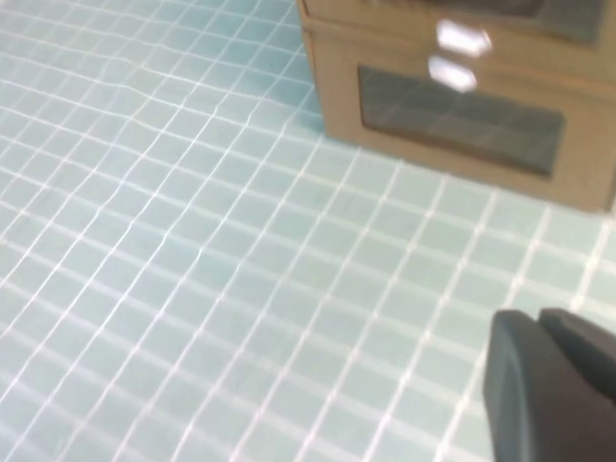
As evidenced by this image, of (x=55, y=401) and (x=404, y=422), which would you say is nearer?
(x=404, y=422)

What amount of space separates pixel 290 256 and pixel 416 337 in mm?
150

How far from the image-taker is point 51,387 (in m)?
0.567

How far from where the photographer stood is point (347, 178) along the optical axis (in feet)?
2.065

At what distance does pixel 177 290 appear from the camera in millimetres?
600

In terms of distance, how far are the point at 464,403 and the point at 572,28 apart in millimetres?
283

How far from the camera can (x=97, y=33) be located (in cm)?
88.3

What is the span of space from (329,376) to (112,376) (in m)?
0.206

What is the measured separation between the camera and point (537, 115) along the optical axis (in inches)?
18.40

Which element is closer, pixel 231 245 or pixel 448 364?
pixel 448 364

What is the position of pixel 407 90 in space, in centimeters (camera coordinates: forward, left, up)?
(52.8, -8.6, 12.3)

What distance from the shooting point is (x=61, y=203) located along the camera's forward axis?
0.706 m

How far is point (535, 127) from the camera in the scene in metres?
0.482

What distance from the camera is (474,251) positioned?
54.9 centimetres

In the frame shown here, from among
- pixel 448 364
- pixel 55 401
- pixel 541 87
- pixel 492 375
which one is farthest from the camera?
pixel 55 401

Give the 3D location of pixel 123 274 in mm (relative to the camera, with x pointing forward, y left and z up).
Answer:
(626, 192, -45)

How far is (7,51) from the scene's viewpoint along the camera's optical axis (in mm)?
912

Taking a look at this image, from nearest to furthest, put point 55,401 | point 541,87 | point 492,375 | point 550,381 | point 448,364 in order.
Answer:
point 550,381 < point 492,375 < point 541,87 < point 448,364 < point 55,401

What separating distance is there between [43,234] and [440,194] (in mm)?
442

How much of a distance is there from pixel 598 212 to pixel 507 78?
0.532 ft

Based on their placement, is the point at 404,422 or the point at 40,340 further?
the point at 40,340

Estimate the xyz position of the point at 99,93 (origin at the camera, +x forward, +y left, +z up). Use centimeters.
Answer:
(80.6, 27.8, 18.4)

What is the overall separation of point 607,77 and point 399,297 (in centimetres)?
24.0
